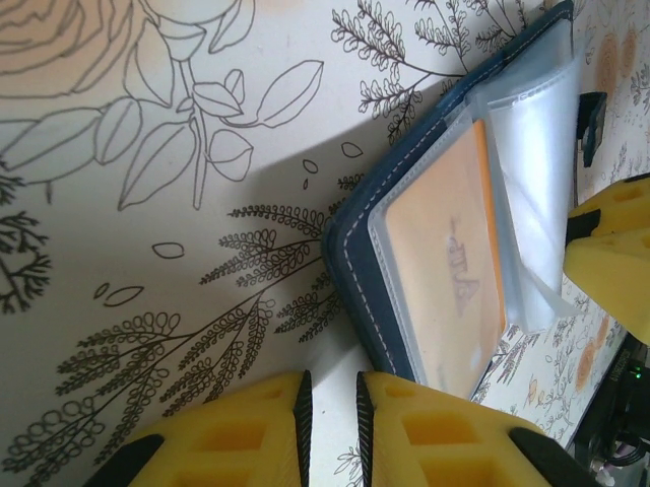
Is it the spot at <591, 98> or the spot at <455, 106> that's farther from the camera?
=> When the spot at <591, 98> and the spot at <455, 106> are compared by camera distance, the farther is the spot at <591, 98>.
Estimate how far from the lens the spot at <405, 98> is.
=> The spot at <405, 98> sits 0.104 m from the camera.
Judging from the image, how far is the spot at <459, 221> from the spot at <540, 117>?
=> The distance of the spot at <459, 221> from the spot at <540, 117> is about 0.045 m.
The spot at <540, 117>: less than 0.061 m from camera?
=> no
What is the Euclidean distance between the spot at <375, 24> and the spot at <406, 33>?
=> The real-world distance between the spot at <375, 24> and the spot at <406, 33> is approximately 0.012 m.
Is the spot at <375, 24> more distant from the camera than 0.14 m?
=> no
